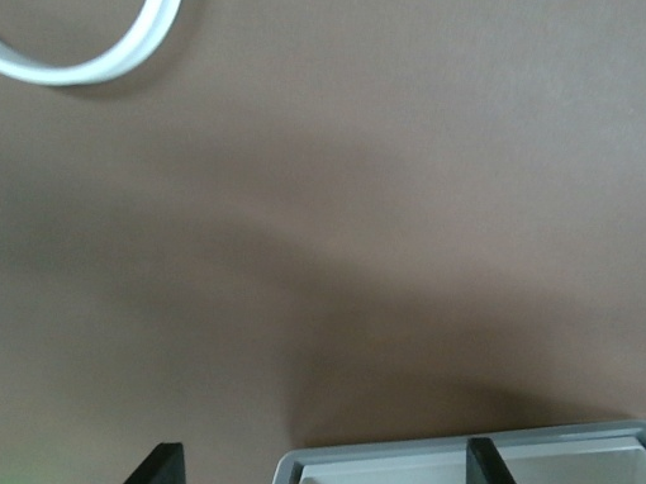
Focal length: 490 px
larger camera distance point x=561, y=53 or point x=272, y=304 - point x=272, y=304
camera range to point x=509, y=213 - 12.2 inches
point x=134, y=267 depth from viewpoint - 14.0 inches
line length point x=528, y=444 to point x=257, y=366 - 8.2 inches
